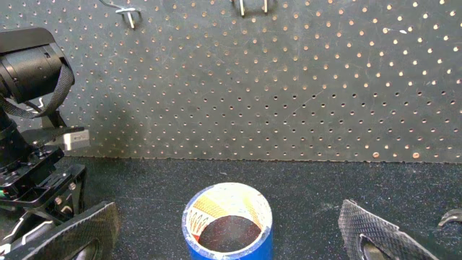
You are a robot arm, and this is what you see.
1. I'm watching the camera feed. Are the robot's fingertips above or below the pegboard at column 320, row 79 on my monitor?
In the image, the robot's fingertips are below the pegboard at column 320, row 79.
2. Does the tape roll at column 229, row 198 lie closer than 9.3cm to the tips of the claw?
no
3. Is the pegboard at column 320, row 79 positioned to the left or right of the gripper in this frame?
Right!
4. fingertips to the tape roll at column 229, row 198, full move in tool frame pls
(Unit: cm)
Move 0.2cm left, 12.2cm down and 13.0cm forward.
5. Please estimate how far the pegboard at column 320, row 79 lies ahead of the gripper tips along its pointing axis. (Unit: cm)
Looks like 23.1cm.
